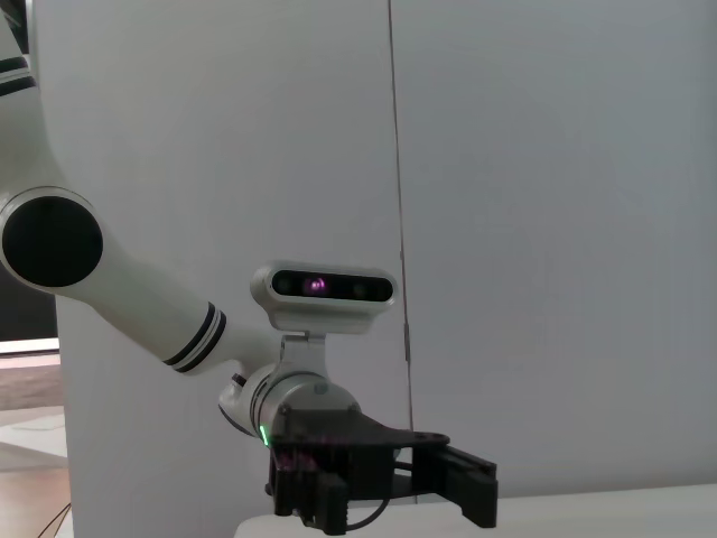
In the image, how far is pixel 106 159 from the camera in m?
0.710

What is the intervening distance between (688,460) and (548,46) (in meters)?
0.479

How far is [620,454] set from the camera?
75.7 centimetres

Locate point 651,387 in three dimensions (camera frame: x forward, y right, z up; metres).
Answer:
(0.757, 0.315, -0.129)

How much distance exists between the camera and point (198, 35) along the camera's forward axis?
692mm

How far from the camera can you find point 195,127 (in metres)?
0.712

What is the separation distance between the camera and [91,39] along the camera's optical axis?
703mm

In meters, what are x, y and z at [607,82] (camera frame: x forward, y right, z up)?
(0.742, 0.262, 0.204)

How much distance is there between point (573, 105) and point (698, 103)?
140 millimetres

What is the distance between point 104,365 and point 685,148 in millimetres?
664

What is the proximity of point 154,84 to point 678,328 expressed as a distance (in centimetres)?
62.2

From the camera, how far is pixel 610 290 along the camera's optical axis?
0.752 m

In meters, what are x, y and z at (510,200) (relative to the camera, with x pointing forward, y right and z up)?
(0.741, 0.157, 0.077)

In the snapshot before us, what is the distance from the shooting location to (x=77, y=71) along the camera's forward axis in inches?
27.75

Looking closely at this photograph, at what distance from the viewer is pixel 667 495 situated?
735mm

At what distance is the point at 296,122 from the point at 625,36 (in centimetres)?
36.6

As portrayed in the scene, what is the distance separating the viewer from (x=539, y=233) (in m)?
0.745

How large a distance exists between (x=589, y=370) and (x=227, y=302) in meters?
0.401
